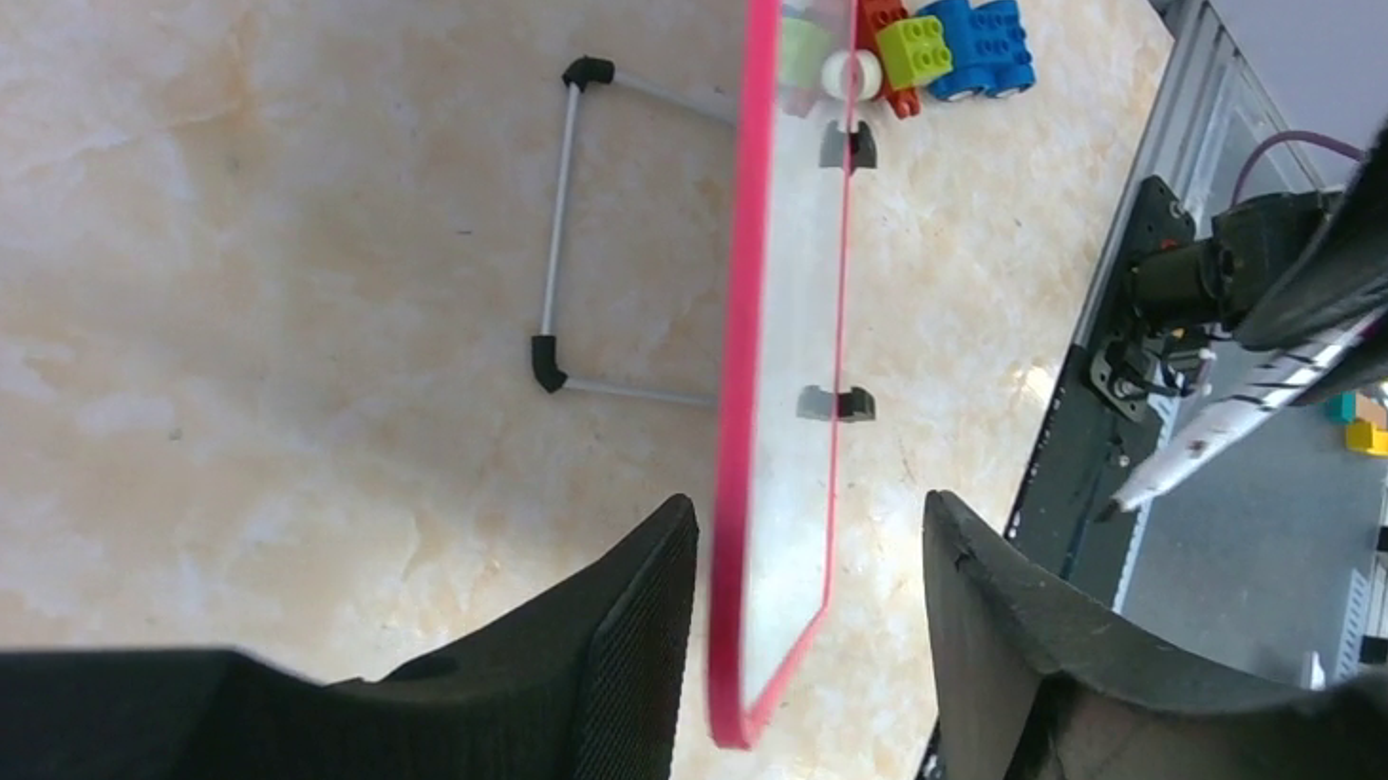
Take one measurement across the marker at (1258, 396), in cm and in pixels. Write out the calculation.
Real size ≈ 7.2 cm
Edge pixels: (1106, 513), (1365, 315)
Size in the image = √((1365 - 1106)² + (513 - 315)²) = 326 px
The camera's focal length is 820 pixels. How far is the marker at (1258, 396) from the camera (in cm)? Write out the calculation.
Depth = focal length × real size / size in the image = 820 × 7.2 / 326 = 18.1 cm
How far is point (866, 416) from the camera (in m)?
0.433
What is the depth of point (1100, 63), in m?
0.639
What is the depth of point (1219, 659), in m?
0.663
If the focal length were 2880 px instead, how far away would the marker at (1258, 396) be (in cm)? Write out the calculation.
Depth = focal length × real size / size in the image = 2880 × 7.2 / 326 = 63.6 cm
